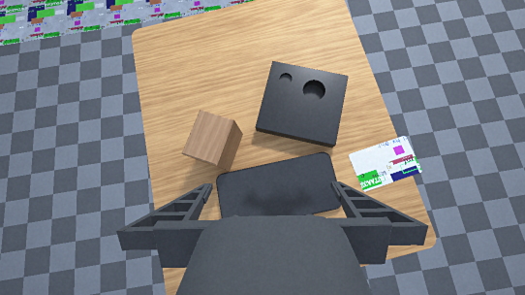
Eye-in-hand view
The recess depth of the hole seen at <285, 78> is 0.005 m.
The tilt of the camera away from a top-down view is 12°.
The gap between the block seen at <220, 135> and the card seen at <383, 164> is 0.153 m.
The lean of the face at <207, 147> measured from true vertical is 90°.
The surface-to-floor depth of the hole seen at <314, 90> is 0.015 m.
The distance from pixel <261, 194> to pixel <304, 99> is 0.143 m.
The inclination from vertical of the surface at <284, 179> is 90°.
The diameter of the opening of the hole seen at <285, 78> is 0.018 m.
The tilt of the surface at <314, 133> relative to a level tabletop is 0°.
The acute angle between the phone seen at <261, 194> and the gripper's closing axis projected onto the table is 11°.
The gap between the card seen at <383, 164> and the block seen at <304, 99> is 0.025 m.
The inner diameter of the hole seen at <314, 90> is 0.032 m.
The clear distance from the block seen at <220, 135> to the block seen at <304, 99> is 0.020 m.
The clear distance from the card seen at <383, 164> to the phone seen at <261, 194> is 0.027 m.
